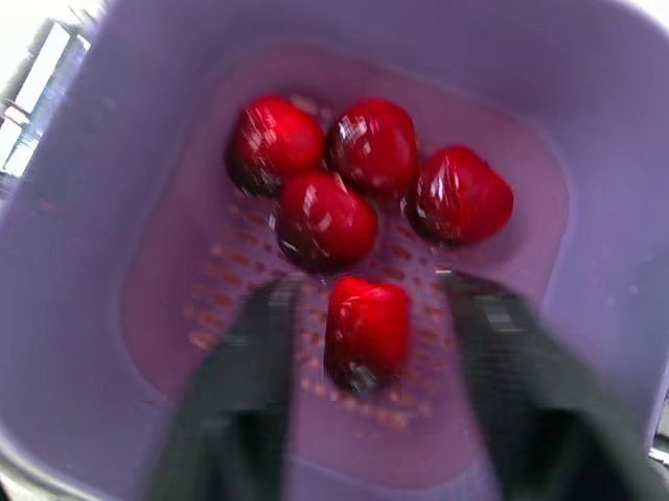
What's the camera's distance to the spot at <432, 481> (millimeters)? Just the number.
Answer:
128
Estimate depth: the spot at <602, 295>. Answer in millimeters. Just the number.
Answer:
117
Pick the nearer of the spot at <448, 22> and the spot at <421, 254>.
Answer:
spot at <448, 22>
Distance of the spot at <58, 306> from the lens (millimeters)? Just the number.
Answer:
111
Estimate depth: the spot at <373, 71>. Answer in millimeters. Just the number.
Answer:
146
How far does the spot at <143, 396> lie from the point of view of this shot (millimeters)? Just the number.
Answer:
128
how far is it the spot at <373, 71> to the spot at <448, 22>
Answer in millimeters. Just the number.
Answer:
33
